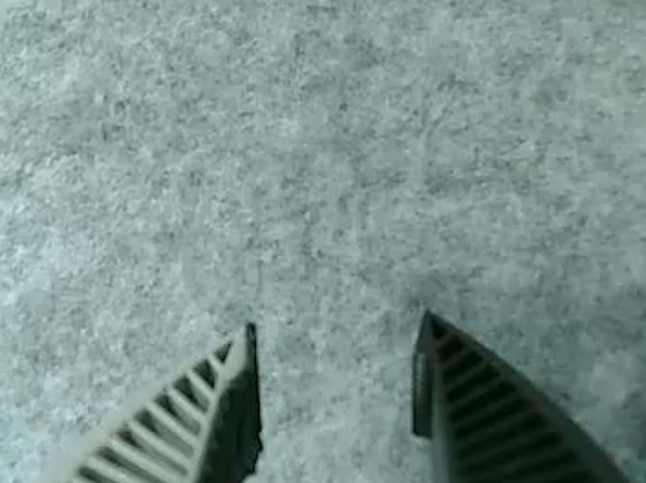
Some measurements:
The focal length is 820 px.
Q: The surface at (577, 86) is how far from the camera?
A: I'd estimate 15.5cm.
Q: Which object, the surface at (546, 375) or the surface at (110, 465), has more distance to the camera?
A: The surface at (546, 375), it's more distant.
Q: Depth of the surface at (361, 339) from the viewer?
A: Estimated at 15.9cm.
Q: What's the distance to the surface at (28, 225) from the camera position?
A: Approximately 19.4cm.
